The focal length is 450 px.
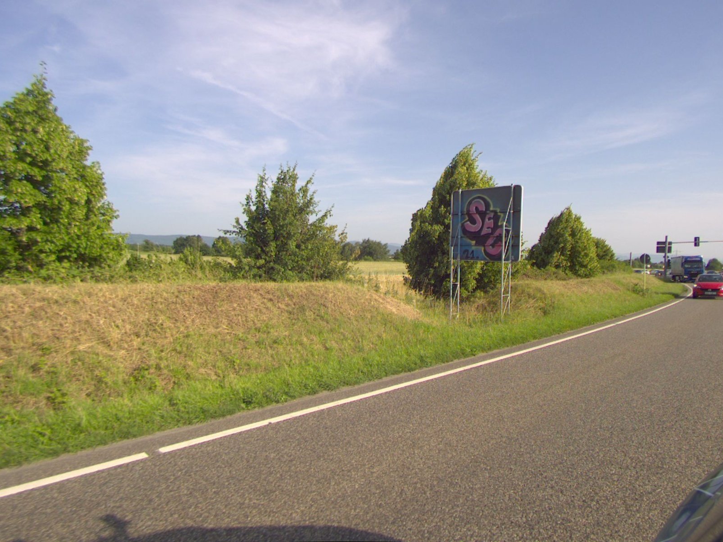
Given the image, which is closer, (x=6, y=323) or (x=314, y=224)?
(x=6, y=323)

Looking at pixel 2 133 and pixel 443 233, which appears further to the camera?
pixel 443 233

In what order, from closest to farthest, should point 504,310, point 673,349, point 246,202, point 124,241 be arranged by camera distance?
point 673,349
point 124,241
point 246,202
point 504,310

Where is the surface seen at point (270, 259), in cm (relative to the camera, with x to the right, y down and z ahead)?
(-228, -30, 1119)

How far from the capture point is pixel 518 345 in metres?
9.38

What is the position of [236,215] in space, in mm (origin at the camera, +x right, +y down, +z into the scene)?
(-3674, -1559, 13030)

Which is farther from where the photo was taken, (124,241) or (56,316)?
(124,241)

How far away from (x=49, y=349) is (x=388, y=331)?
5.57 meters

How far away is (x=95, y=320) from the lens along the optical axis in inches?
227

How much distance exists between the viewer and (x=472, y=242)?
15.2 meters

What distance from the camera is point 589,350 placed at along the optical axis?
28.9 ft

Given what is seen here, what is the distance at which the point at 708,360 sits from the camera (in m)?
7.80

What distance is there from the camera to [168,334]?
6130mm

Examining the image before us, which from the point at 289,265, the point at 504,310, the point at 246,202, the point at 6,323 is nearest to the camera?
the point at 6,323

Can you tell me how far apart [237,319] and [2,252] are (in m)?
5.88

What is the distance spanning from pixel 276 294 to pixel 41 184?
500cm

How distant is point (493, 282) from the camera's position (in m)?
17.8

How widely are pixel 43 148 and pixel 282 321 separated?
5308 mm

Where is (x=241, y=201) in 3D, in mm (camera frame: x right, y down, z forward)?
(-2827, -1583, 10440)

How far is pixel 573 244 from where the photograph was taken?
30.0m

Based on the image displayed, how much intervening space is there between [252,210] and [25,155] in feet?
15.1

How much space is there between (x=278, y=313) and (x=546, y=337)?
254 inches

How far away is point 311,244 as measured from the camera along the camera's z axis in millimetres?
11790
